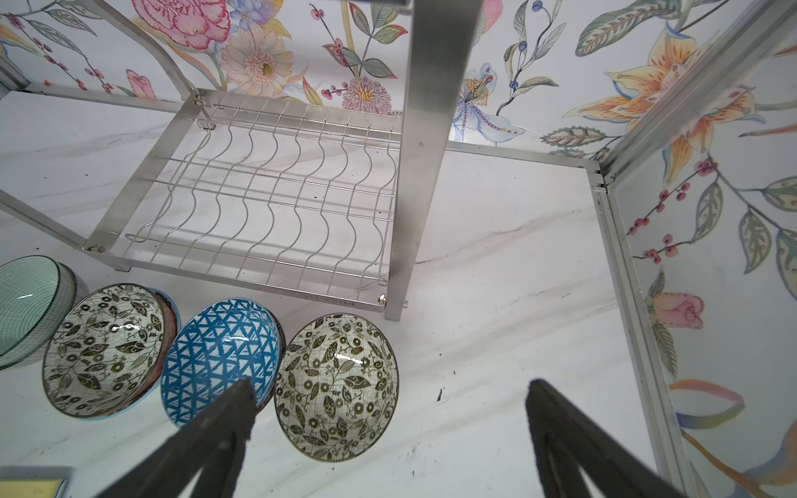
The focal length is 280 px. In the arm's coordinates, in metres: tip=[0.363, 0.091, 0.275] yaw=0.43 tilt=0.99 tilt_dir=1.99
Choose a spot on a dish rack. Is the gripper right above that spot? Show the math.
Dish rack: at (297, 218)
Where the gripper would land: (379, 401)
Error right in the picture ≈ -0.128 m
Error up in the picture ≈ 0.230 m
Picture right, in the arm's axes = (cos(yaw), sin(yaw)) = (cos(0.43), sin(0.43)) = (0.909, 0.417)
Picture up, in the arm's axes = (-sin(yaw), cos(yaw)) = (-0.417, 0.909)
Move = error right × picture right + error up × picture up = -0.128 × (0.909, 0.417) + 0.230 × (-0.417, 0.909) = (-0.212, 0.156) m
New position = tip + move = (0.363, 0.091) + (-0.212, 0.156) = (0.151, 0.247) m
Length of the move = √((-0.212)² + 0.156²) = 0.263 m
Lined up (within 0.02 m)? 0.263 ≥ 0.02, so no
